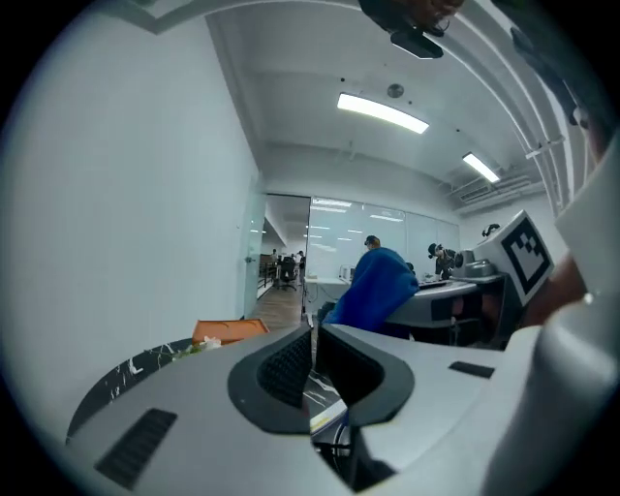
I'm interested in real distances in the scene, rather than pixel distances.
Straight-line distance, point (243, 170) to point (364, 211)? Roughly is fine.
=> 8 ft
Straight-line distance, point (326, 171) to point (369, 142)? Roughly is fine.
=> 3 ft
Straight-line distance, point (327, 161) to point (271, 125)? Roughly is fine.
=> 4 ft
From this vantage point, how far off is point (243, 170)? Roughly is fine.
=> 6 ft
